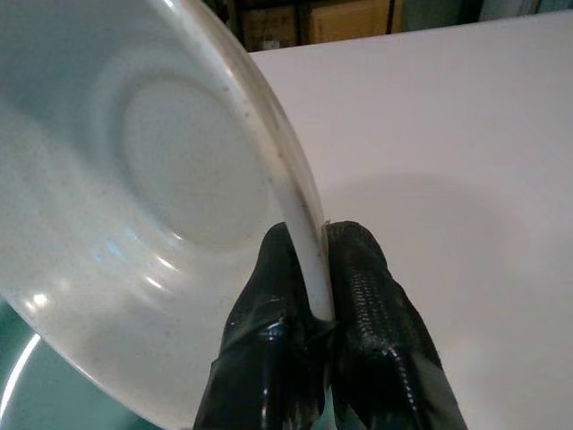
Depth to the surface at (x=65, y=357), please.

Maybe 16.1 centimeters.

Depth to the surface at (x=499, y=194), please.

Maybe 28.7 centimeters.

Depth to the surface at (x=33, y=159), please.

Maybe 14.4 centimeters.

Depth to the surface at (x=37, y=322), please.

Maybe 16.2 centimeters.

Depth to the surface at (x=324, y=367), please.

Maybe 6.5 centimeters.

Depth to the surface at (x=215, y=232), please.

Maybe 14.4 centimeters.

